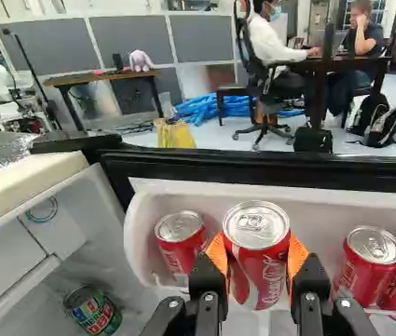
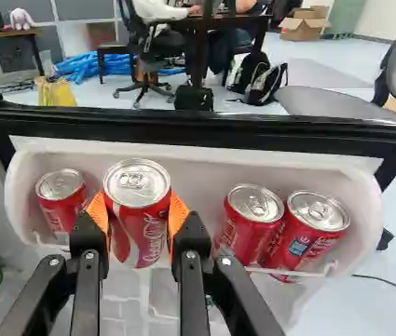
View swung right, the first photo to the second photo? yes
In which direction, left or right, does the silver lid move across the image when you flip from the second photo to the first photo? right
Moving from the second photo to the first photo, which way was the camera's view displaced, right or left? left
